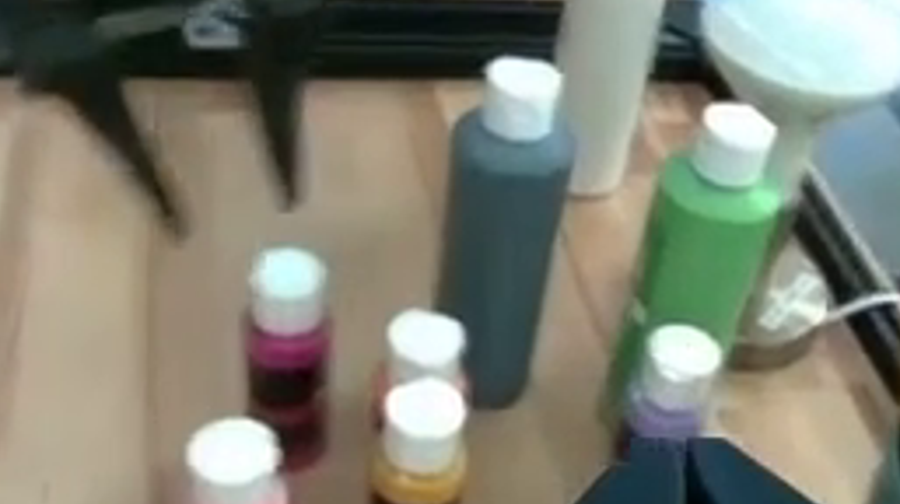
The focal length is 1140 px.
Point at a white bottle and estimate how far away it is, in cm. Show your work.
Position in the image: (614, 8)
Edge pixels: (557, 37), (652, 58)
Size in the image = sqrt((652 - 557)^2 + (58 - 37)^2) = 97 px
Real size: about 5.1 cm
Depth = focal length * real size / size in the image = 1140 * 5.1 / 97 = 59.9 cm
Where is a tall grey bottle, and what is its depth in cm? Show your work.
Position in the image: (513, 155)
Edge pixels: (446, 227), (554, 238)
Size in the image = sqrt((554 - 446)^2 + (238 - 227)^2) = 109 px
Real size: about 4.4 cm
Depth = focal length * real size / size in the image = 1140 * 4.4 / 109 = 46.0 cm
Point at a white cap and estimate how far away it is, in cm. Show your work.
Position in the image: (428, 411)
Edge pixels: (420, 474), (427, 380)
Size in the image = sqrt((427 - 420)^2 + (474 - 380)^2) = 94 px
Real size: about 3.2 cm
Depth = focal length * real size / size in the image = 1140 * 3.2 / 94 = 38.8 cm
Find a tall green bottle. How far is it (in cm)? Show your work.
Position in the image: (716, 208)
Edge pixels: (642, 252), (757, 283)
Size in the image = sqrt((757 - 642)^2 + (283 - 252)^2) = 119 px
Real size: about 4.8 cm
Depth = focal length * real size / size in the image = 1140 * 4.8 / 119 = 46.0 cm
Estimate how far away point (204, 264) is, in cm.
56.0
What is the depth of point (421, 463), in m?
0.388
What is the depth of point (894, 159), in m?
2.334
